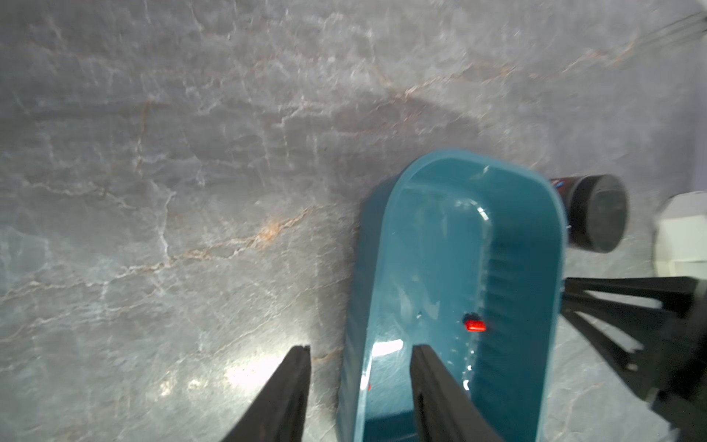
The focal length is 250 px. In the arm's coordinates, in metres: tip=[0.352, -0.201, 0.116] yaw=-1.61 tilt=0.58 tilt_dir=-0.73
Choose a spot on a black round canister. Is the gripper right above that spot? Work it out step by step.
Black round canister: pixel (597, 212)
Going straight down, the gripper lands at: (304, 284)
Offset right in the image ≈ 0.251 m
Offset up in the image ≈ 0.051 m
Image right, in the arm's axes = (cos(yaw), sin(yaw)) = (cos(-1.61), sin(-1.61)) = (-0.039, -0.999)
Image up, in the arm's axes = (-sin(yaw), cos(yaw)) = (0.999, -0.039)
Move = offset right × image right + offset up × image up = 0.251 × (-0.039, -0.999) + 0.051 × (0.999, -0.039) = (0.041, -0.253) m
Target = tip + move = (0.352, -0.201) + (0.041, -0.253) = (0.393, -0.454) m
Distance to move = √(0.041² + (-0.253)²) = 0.256 m
Lined up (within 0.02 m)? 0.256 ≥ 0.02, so no
